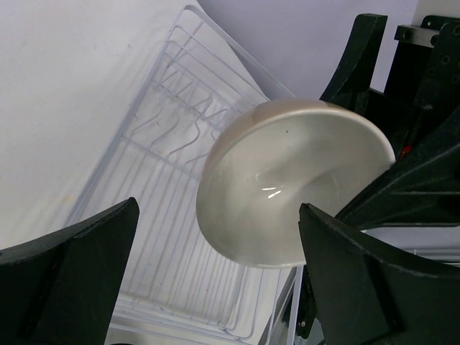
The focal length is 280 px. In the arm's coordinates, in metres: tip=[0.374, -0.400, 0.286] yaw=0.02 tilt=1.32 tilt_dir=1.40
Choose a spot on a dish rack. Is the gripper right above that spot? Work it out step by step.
Dish rack: at (180, 285)
Going straight down, the gripper lands at: (205, 211)
Offset right in the image ≈ 0.123 m (as if seen from straight overhead; perspective puts the point's pixel left of the landing spot)
Offset up in the image ≈ -0.040 m
Image right, in the arm's axes = (cos(yaw), sin(yaw)) = (cos(0.02), sin(0.02)) = (1.000, 0.020)
Image up, in the arm's axes = (-sin(yaw), cos(yaw)) = (-0.020, 1.000)
Move = offset right * image right + offset up * image up = 0.123 * (1.000, 0.020) + (-0.040) * (-0.020, 1.000) = (0.124, -0.038) m
Target = tip + move = (0.374, -0.400) + (0.124, -0.038) = (0.498, -0.438) m
Distance to move = sqrt(0.124^2 + (-0.038)^2) = 0.130 m
Lined up (within 0.02 m)? 0.130 >= 0.02, so no
